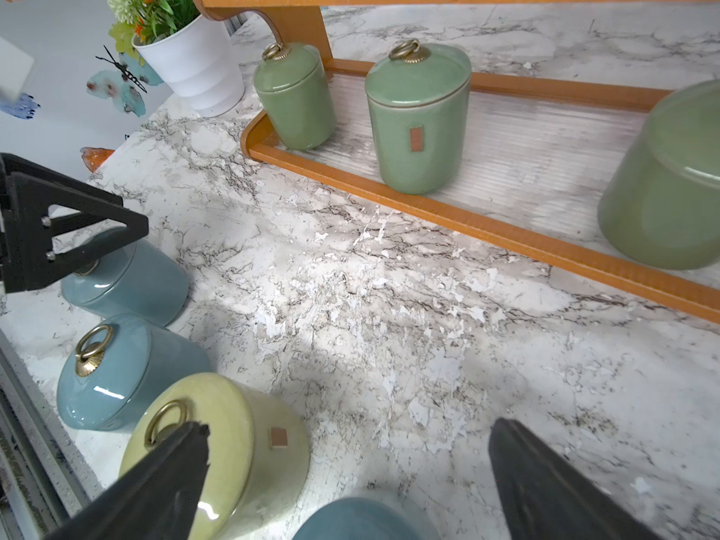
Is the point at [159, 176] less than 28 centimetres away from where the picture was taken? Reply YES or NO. NO.
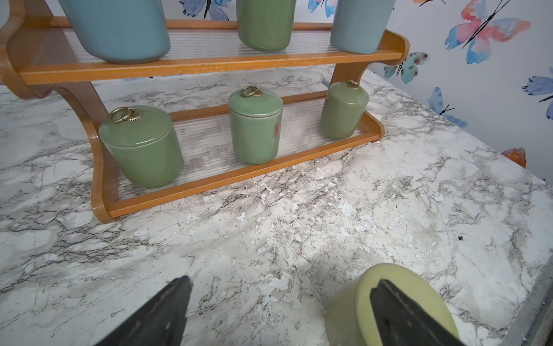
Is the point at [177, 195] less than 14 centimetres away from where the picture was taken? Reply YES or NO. NO.
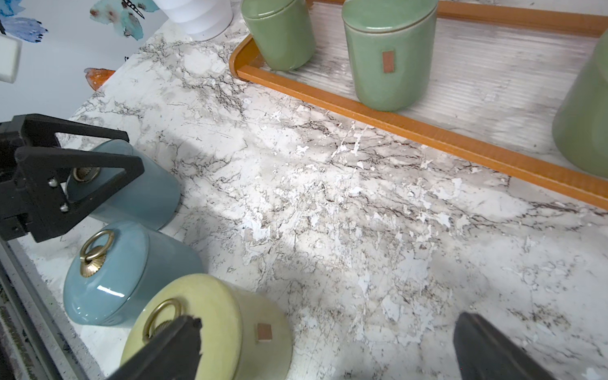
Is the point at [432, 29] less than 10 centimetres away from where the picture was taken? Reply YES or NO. NO.
